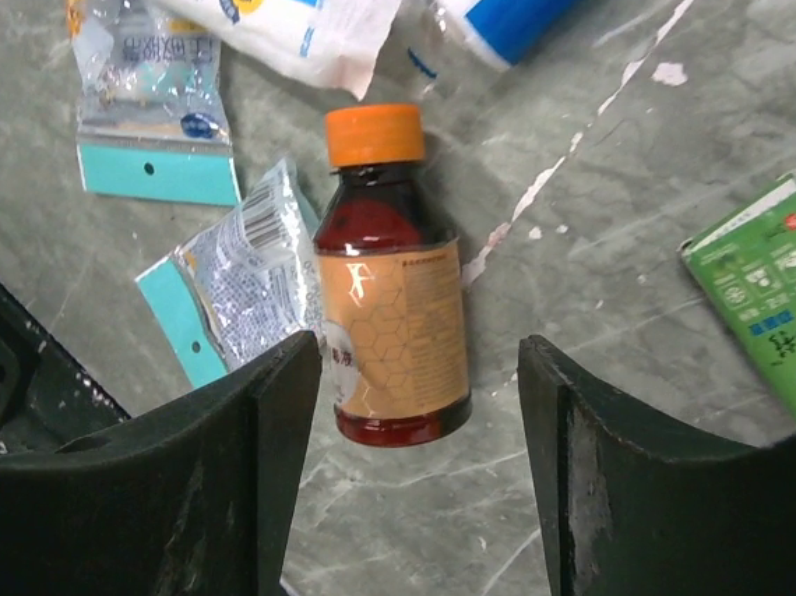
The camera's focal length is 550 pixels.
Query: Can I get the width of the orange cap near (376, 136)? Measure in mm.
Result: 16 millimeters
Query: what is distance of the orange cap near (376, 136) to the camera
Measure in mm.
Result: 153 millimeters
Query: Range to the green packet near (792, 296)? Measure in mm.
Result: 137 millimeters
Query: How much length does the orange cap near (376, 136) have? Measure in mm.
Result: 27 millimeters
